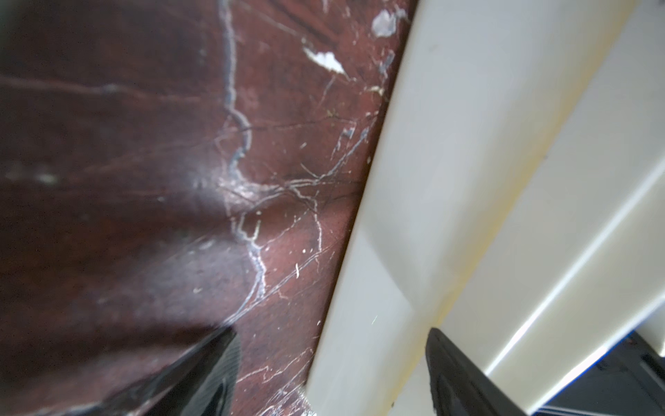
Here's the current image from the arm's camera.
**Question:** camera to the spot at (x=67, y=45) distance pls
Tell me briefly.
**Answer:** Seen from the camera, the spot at (x=67, y=45) lies at a depth of 3.6 centimetres.

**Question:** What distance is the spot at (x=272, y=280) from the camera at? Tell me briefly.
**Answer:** Measured from the camera, the spot at (x=272, y=280) is 9.8 centimetres away.

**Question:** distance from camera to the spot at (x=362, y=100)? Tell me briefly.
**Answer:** The depth of the spot at (x=362, y=100) is 8.8 centimetres.

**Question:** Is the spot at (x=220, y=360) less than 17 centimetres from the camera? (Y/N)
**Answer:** Y

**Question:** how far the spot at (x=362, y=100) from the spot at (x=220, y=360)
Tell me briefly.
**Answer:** distance from the spot at (x=362, y=100) to the spot at (x=220, y=360) is roughly 9.9 centimetres

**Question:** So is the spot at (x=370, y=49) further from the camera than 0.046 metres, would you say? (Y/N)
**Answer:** Y

